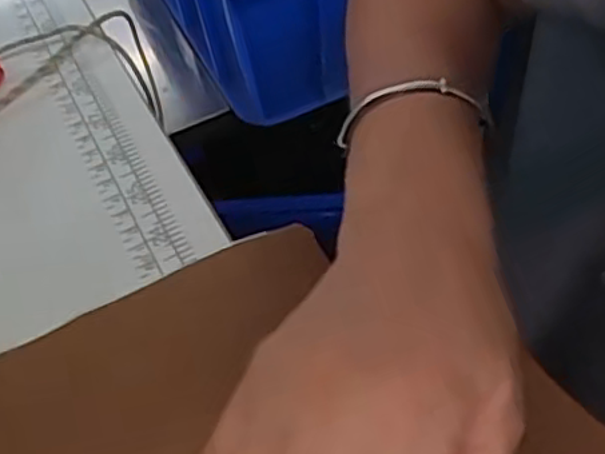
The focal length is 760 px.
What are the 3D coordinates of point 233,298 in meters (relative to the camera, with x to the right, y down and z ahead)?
(-0.027, 0.028, 0.304)

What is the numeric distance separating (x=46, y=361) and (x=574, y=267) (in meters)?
0.317

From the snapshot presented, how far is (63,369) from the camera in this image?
29.0 cm

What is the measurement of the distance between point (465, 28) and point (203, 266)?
198 millimetres

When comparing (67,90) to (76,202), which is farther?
(67,90)

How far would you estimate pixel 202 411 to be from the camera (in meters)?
0.273

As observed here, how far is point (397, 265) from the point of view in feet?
0.765

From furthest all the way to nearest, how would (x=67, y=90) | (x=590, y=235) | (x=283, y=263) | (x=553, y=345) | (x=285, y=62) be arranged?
(x=285, y=62) > (x=590, y=235) > (x=553, y=345) > (x=67, y=90) > (x=283, y=263)

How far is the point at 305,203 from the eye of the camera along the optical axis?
2.729ft

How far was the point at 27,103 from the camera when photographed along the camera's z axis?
369 millimetres

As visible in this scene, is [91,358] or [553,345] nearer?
[91,358]

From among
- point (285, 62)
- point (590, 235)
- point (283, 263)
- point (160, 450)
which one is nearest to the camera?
point (160, 450)

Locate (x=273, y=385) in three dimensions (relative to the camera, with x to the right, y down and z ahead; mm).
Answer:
(-8, 46, 224)

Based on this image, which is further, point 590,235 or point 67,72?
point 590,235

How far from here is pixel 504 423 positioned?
0.222 metres

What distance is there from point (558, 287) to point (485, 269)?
0.243 meters

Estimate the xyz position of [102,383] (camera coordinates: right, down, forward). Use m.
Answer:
(-0.073, 0.058, 0.286)

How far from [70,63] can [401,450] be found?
0.895 ft

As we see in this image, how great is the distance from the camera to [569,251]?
0.481 meters

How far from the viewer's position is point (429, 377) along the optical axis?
7.96 inches

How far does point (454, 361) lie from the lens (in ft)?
0.686

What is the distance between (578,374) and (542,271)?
0.301 ft

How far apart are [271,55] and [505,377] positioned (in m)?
0.460
